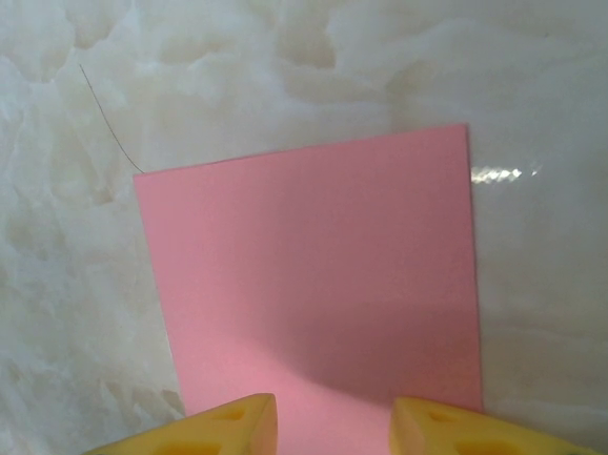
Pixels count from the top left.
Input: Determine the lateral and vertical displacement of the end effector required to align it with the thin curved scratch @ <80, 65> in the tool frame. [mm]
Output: left: 74mm, then up: 71mm
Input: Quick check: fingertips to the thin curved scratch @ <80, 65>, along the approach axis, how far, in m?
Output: 0.061m
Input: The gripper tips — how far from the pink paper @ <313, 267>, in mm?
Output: 33mm
